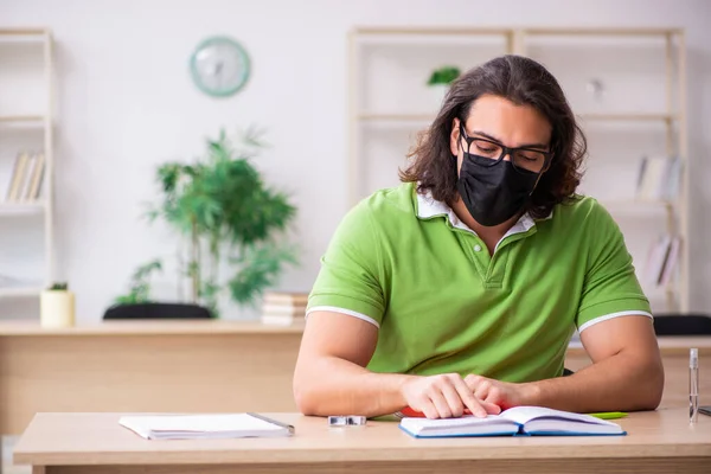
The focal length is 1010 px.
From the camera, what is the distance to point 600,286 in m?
1.95

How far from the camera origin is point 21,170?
16.8 ft

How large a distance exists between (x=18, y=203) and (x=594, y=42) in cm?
319

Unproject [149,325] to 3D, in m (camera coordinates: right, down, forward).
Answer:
(-0.71, 0.30, 3.47)

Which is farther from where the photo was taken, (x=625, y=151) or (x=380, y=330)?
(x=625, y=151)

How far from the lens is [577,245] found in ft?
6.50

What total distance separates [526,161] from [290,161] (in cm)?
364

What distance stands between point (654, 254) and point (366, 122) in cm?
169

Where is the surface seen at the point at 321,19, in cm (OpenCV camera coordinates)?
(-18, -117, 542)

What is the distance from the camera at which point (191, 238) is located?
535 centimetres

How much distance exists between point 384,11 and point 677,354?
3.03 meters

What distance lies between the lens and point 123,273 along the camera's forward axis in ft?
17.6

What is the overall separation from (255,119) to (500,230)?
3.58m

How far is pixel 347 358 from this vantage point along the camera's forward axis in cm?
179

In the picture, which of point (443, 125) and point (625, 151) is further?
point (625, 151)

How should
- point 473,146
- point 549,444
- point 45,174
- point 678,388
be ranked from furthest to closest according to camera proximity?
1. point 45,174
2. point 678,388
3. point 473,146
4. point 549,444

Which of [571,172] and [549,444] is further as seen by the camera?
[571,172]

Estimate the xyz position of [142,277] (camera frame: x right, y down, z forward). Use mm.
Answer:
(-1129, 217, 5344)

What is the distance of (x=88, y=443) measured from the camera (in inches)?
54.6

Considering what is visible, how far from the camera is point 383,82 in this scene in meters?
5.49

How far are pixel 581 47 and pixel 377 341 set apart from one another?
159 inches

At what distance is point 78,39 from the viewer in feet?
17.5

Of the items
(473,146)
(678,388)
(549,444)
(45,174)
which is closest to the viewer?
(549,444)
